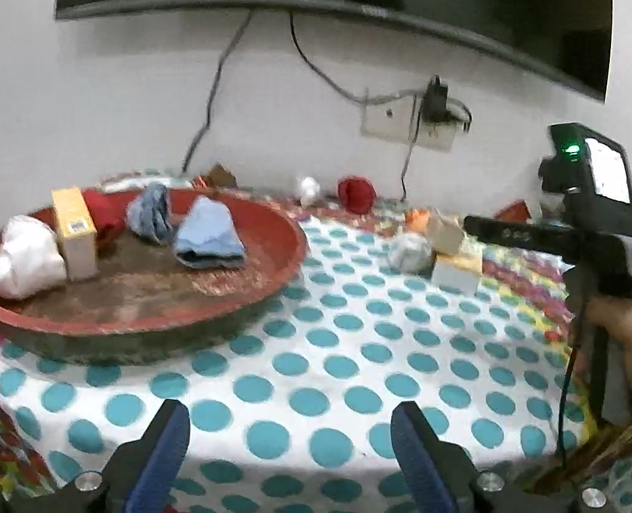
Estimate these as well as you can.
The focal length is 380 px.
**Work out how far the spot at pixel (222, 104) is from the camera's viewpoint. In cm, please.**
58.7

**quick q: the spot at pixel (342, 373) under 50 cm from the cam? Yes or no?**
Yes.

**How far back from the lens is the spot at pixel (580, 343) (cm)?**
23.8

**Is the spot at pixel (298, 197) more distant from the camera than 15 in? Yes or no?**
Yes.

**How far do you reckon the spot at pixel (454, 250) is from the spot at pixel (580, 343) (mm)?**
175

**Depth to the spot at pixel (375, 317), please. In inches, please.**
12.5

